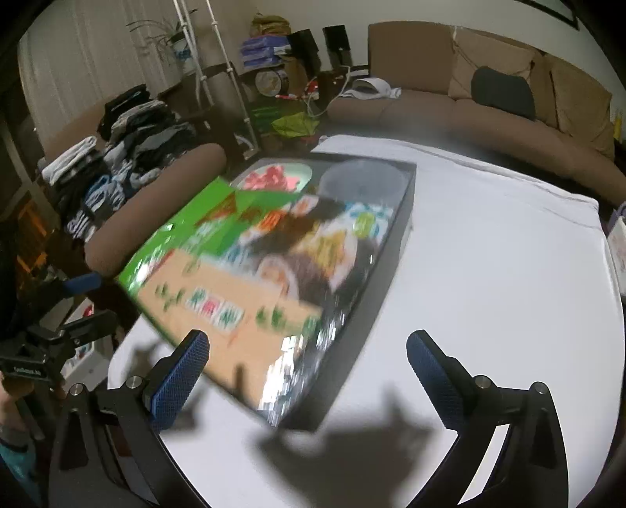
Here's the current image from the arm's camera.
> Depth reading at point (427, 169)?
18.1 inches
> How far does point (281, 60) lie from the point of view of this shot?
51.9 inches
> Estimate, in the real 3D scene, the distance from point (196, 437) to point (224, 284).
7.8 inches
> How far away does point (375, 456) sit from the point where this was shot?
6.7 inches
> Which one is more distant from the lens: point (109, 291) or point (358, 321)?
point (109, 291)
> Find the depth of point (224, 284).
7.8 inches
